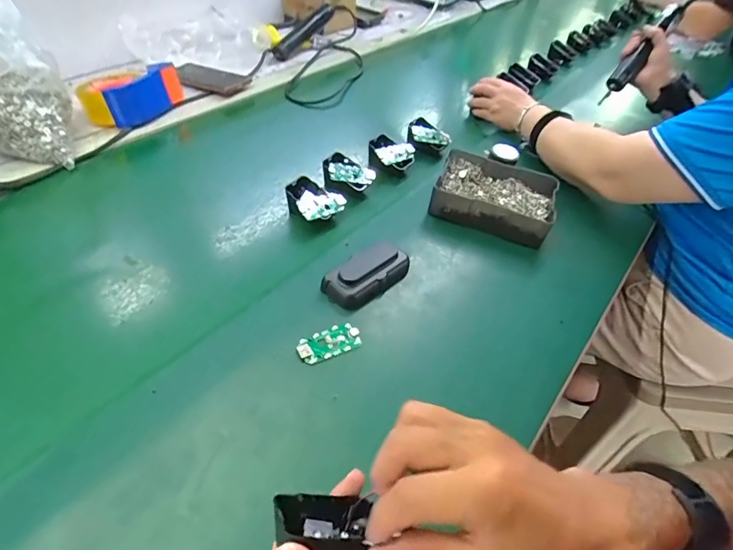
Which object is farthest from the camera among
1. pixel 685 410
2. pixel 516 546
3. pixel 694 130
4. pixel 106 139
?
pixel 685 410

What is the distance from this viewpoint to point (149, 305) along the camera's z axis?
84.0 centimetres

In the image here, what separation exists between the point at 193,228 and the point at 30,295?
28.8 cm

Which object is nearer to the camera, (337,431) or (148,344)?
(337,431)

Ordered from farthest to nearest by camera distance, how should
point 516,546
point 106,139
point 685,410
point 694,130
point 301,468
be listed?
point 685,410, point 106,139, point 694,130, point 301,468, point 516,546

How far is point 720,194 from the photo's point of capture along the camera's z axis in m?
0.558

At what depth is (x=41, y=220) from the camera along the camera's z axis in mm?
681

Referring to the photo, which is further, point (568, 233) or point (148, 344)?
point (148, 344)

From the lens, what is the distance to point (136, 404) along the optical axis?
0.385 m

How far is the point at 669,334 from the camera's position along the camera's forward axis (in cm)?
69.6

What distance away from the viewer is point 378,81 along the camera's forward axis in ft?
4.336

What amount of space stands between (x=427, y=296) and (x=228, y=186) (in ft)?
1.807

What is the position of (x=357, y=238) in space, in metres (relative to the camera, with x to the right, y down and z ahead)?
(-0.011, -0.046, 0.563)

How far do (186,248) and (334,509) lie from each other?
721 mm

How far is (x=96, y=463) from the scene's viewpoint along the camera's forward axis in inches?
13.38

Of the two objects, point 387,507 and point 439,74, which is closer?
point 387,507

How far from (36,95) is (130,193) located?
7.75 inches

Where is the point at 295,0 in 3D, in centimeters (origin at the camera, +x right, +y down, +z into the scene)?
(-18.0, -69.5, 112.8)

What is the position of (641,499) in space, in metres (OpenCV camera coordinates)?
(0.164, 0.134, 0.266)

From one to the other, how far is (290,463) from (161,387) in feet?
0.442

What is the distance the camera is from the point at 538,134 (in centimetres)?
71.2

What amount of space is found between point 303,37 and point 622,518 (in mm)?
1053

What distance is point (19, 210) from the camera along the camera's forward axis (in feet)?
2.135
